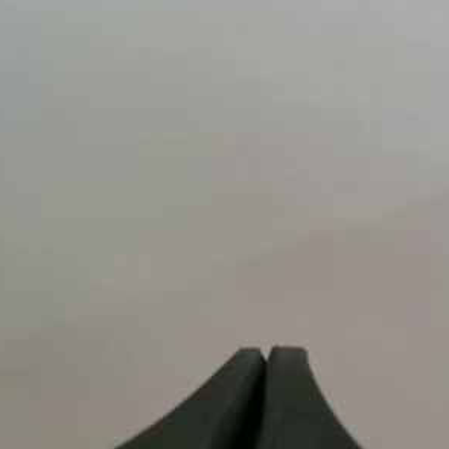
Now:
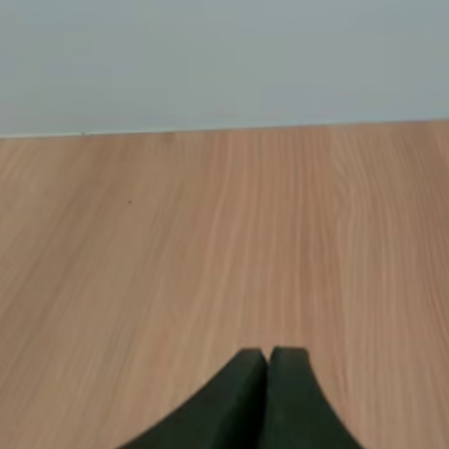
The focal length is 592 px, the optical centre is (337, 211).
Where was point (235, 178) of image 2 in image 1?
out of view
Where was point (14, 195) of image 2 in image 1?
out of view
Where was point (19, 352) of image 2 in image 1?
out of view
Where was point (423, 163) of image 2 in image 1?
out of view
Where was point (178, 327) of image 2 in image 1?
out of view
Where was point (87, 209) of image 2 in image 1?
out of view
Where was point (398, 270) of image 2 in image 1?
out of view
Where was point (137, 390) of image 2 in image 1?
out of view
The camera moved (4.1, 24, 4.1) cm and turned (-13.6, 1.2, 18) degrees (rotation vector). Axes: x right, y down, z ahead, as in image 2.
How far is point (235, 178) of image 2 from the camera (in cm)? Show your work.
In image 1: out of view, so can't triangulate
Depth by eye ~ 41.6 cm
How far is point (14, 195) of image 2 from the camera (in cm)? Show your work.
In image 1: out of view, so can't triangulate
Depth by eye ~ 40.5 cm
